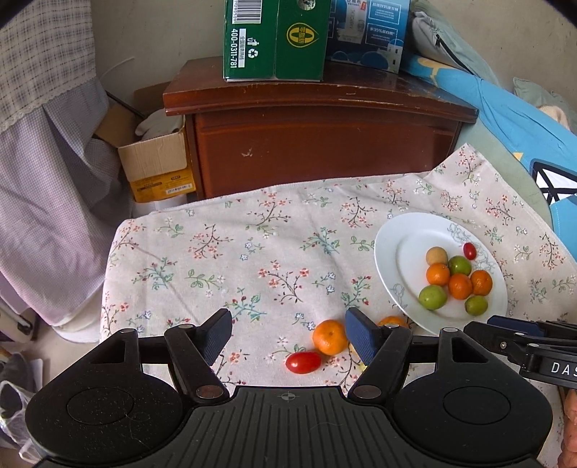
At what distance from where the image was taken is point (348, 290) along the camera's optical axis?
0.287 m

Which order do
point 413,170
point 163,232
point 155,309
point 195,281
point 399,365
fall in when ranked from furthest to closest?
1. point 413,170
2. point 163,232
3. point 195,281
4. point 155,309
5. point 399,365

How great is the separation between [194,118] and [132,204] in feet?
0.942

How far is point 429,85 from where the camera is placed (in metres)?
0.421

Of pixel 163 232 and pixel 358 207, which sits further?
pixel 358 207

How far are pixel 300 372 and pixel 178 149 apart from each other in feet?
1.324

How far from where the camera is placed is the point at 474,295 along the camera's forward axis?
0.896ft

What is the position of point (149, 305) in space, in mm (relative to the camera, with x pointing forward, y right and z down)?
(256, -149, 61)

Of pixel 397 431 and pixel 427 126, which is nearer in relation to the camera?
pixel 397 431

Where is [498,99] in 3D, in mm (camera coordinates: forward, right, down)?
(297, 352, -251)

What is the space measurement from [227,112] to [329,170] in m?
0.177

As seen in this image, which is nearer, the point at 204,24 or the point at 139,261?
the point at 139,261

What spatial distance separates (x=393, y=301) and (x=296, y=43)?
11.78 inches

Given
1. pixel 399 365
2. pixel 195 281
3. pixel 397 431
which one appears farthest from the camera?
pixel 195 281

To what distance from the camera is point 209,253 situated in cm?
31.1

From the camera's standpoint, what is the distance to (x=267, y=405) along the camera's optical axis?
0.053 meters

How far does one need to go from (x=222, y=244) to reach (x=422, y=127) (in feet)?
1.173

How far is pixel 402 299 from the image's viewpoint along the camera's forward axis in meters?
0.264

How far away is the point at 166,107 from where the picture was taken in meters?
0.252

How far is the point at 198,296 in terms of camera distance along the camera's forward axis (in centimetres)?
27.0

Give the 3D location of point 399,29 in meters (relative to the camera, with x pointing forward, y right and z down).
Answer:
(0.381, 0.226, -0.451)

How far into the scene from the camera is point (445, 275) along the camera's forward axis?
0.897ft

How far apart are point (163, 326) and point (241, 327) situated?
3.17 inches
